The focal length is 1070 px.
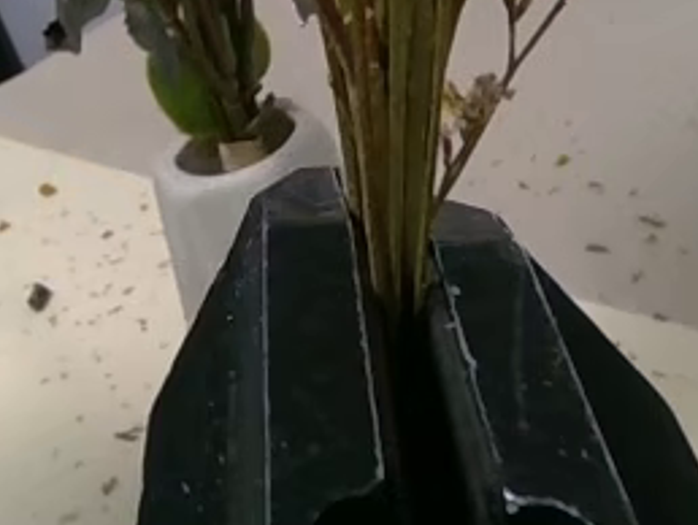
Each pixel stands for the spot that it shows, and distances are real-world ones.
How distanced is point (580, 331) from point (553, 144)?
0.428 metres

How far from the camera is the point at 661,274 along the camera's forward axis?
400 millimetres

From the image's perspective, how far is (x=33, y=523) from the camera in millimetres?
383

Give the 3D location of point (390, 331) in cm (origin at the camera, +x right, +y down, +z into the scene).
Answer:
(0.3, 0.5, 8.0)

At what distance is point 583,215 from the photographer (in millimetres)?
442

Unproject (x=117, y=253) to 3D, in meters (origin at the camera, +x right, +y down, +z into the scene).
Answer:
(-0.113, -0.005, 0.523)

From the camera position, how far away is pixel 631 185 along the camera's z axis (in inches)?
17.70

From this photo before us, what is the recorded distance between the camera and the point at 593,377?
0.234 feet

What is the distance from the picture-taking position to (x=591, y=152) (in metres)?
0.477

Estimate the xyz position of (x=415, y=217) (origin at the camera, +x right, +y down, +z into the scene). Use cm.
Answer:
(0.5, -0.4, 8.1)

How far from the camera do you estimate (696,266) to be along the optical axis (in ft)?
1.306

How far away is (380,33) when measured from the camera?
0.260 feet

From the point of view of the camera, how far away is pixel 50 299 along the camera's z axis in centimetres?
50.3
